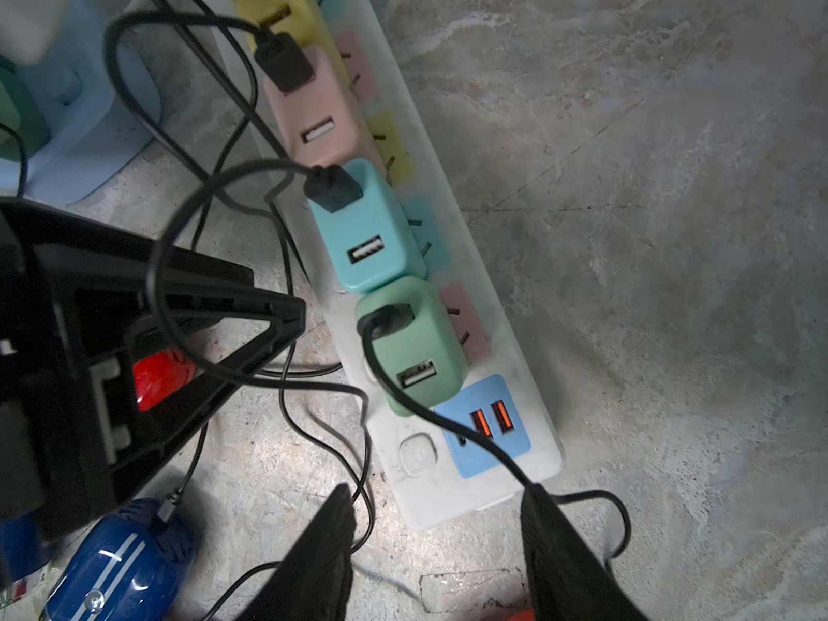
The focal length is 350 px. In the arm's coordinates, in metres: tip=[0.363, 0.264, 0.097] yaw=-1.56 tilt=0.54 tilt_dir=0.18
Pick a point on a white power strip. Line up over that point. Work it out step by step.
White power strip: at (433, 494)
Spot straight below the gripper: (446, 438)
Offset right in the image ~ -0.006 m
Offset up in the image ~ -0.024 m
Image right, in the arm's axes = (cos(yaw), sin(yaw)) = (cos(-1.56), sin(-1.56)) = (0.011, -1.000)
Image up, in the arm's axes = (-sin(yaw), cos(yaw)) = (1.000, 0.011)
Move = offset right * image right + offset up * image up = -0.006 * (0.011, -1.000) + (-0.024) * (1.000, 0.011) = (-0.024, 0.006) m
Target = tip + move = (0.363, 0.264) + (-0.024, 0.006) = (0.339, 0.270) m
Distance to move = sqrt((-0.024)**2 + 0.006**2) = 0.025 m
Lined up before the move (within 0.02 m)? 0.025 >= 0.02, so no
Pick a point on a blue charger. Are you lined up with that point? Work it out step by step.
Blue charger: at (368, 238)
Spot straight below the gripper: (446, 438)
Offset right in the image ~ -0.024 m
Offset up in the image ~ 0.073 m
Image right, in the arm's axes = (cos(yaw), sin(yaw)) = (cos(-1.56), sin(-1.56)) = (0.011, -1.000)
Image up, in the arm's axes = (-sin(yaw), cos(yaw)) = (1.000, 0.011)
Move = offset right * image right + offset up * image up = -0.024 * (0.011, -1.000) + 0.073 * (1.000, 0.011) = (0.073, 0.025) m
Target = tip + move = (0.363, 0.264) + (0.073, 0.025) = (0.436, 0.289) m
Distance to move = sqrt(0.073**2 + 0.025**2) = 0.077 m
Lined up (within 0.02 m)? 0.077 >= 0.02, so no
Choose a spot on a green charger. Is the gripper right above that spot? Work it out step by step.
Green charger: at (419, 354)
Spot straight below the gripper: (446, 438)
Offset right in the image ~ -0.006 m
Offset up in the image ~ 0.037 m
Image right, in the arm's axes = (cos(yaw), sin(yaw)) = (cos(-1.56), sin(-1.56)) = (0.011, -1.000)
Image up, in the arm's axes = (-sin(yaw), cos(yaw)) = (1.000, 0.011)
Move = offset right * image right + offset up * image up = -0.006 * (0.011, -1.000) + 0.037 * (1.000, 0.011) = (0.037, 0.006) m
Target = tip + move = (0.363, 0.264) + (0.037, 0.006) = (0.400, 0.270) m
Distance to move = sqrt(0.037**2 + 0.006**2) = 0.037 m
Lined up (within 0.02 m)? 0.037 >= 0.02, so no
